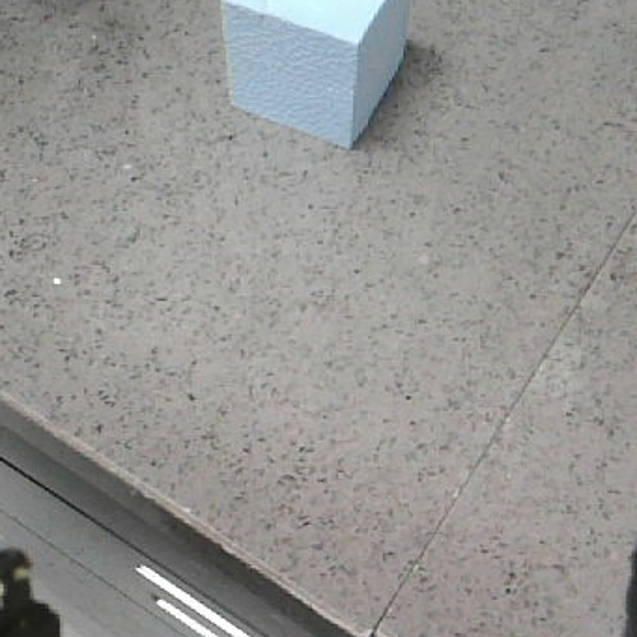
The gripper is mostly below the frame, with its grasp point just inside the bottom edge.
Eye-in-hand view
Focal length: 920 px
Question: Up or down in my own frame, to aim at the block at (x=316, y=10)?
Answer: Direction: up.

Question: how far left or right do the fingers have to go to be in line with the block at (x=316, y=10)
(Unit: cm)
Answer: It's 0.5 centimeters left.

